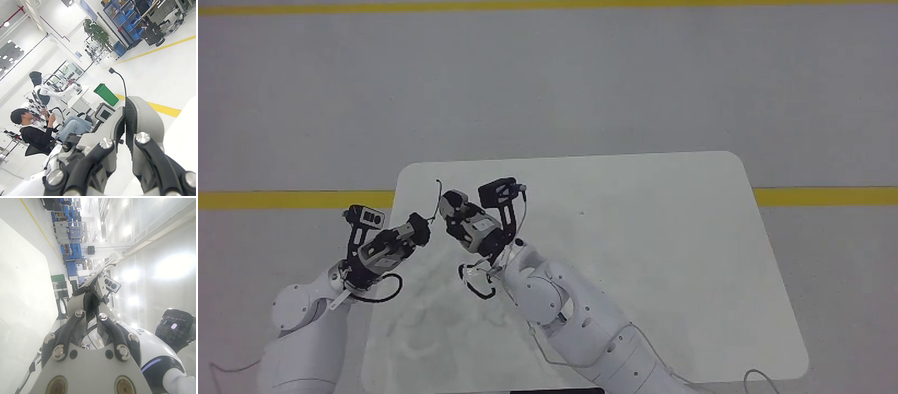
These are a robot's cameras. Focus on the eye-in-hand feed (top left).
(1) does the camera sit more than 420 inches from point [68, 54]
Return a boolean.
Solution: False
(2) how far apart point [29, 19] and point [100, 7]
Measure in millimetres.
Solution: 3541 millimetres.
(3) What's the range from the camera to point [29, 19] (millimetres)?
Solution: 6379 millimetres.
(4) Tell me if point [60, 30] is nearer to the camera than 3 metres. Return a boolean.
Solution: False
